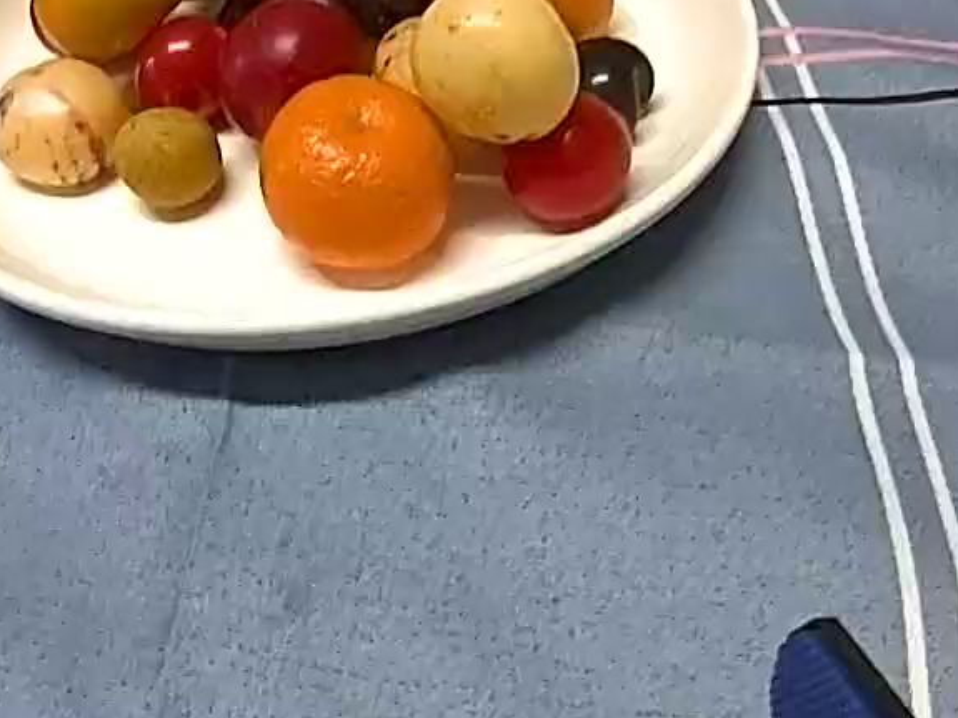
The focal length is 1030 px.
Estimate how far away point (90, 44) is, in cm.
27.5
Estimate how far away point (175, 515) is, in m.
0.22
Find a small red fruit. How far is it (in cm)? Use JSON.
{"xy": [567, 182], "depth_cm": 23.7}
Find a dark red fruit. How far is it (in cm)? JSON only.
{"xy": [179, 62], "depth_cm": 27.4}
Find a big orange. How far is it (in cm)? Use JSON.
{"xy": [354, 159], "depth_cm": 22.7}
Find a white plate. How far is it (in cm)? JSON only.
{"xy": [215, 280], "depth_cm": 25.5}
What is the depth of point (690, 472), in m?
0.21
